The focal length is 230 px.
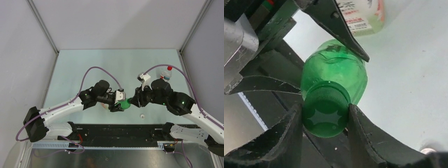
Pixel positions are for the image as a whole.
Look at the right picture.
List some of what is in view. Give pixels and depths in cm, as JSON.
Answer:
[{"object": "green cap", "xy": [325, 111], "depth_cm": 13.8}, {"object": "green bottle", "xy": [339, 66], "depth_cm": 19.1}]

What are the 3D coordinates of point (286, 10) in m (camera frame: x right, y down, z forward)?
(-0.035, -0.051, 0.158)

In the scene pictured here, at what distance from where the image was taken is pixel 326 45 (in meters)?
0.215

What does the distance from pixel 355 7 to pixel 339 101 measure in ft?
0.617

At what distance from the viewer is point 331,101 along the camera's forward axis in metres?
0.138

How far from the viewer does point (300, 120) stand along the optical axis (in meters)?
0.110

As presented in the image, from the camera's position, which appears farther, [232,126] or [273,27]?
[232,126]

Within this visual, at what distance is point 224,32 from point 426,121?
1.144 ft

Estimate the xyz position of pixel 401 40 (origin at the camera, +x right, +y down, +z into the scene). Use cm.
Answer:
(11.3, -7.4, 39.4)

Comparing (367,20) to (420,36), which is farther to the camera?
(420,36)

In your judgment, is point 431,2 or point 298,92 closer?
point 298,92

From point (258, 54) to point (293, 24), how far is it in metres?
0.049

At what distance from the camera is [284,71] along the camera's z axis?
218 mm

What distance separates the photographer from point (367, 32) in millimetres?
394

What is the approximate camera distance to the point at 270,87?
19.7 centimetres

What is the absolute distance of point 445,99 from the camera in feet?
1.194

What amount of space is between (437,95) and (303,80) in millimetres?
257

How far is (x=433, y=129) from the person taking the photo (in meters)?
0.367
